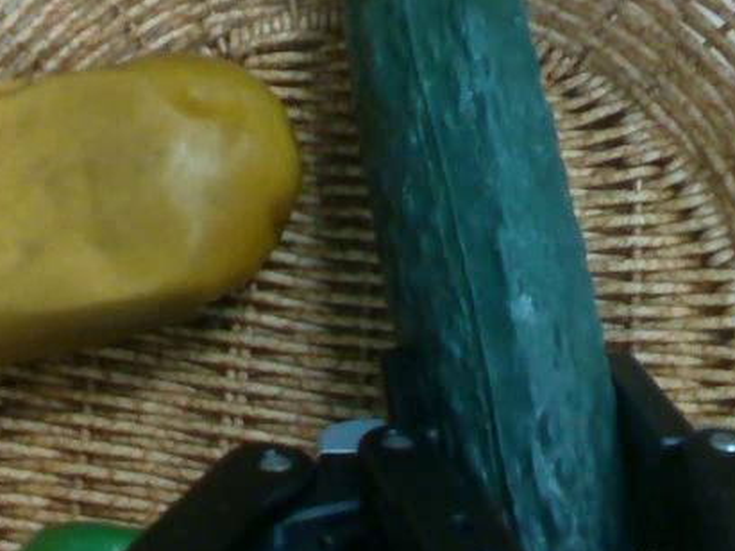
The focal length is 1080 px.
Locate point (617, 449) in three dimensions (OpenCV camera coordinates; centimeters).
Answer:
(3.5, 2.5, 15.6)

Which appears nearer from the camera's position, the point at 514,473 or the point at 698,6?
the point at 514,473

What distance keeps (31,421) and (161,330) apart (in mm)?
36

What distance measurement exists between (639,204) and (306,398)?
84 millimetres

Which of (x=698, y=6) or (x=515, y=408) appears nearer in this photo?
(x=515, y=408)

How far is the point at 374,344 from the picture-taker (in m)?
0.241

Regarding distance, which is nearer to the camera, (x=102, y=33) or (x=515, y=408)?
(x=515, y=408)

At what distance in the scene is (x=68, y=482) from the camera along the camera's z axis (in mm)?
244

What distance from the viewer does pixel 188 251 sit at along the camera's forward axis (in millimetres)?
205

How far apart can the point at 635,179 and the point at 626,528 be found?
0.345ft

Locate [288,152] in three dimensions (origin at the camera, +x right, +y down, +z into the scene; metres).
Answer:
(-0.016, -0.025, 0.218)

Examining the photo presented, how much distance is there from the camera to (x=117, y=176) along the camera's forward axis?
0.671ft

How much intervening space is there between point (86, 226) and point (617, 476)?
108mm

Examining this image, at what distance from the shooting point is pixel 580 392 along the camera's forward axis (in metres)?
0.155

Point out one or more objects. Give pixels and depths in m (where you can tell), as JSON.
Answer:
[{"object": "cucumber", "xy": [474, 195]}, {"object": "yellow potato-like vegetable", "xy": [72, 206], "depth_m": 0.205}]

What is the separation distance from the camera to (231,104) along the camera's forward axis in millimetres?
212

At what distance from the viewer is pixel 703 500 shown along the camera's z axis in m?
0.123

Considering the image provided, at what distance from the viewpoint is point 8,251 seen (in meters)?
0.204
